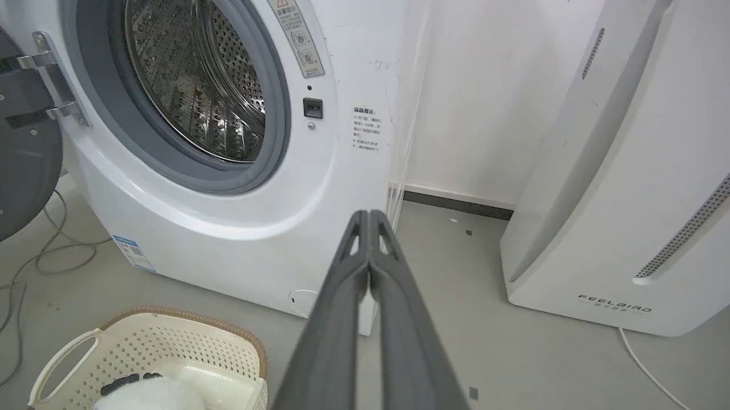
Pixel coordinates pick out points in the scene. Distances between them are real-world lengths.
dist point (445,197) to point (668,295)? Approximately 56.7 centimeters.
dist point (64,302) to point (366,35)? Approximately 89.3 centimeters.
dist point (599,160) to point (145,102)? Approximately 77.4 centimeters.
At what distance from the camera does point (599,160) appear? Approximately 44.5 centimeters.
How far does point (366,35) lie from the point of view of this shot? Approximately 24.9 centimeters.
which one is more distant point (445,197) or point (145,102) Point (445,197).
Point (668,295) vs point (64,302), which is nearer the lens? Point (668,295).
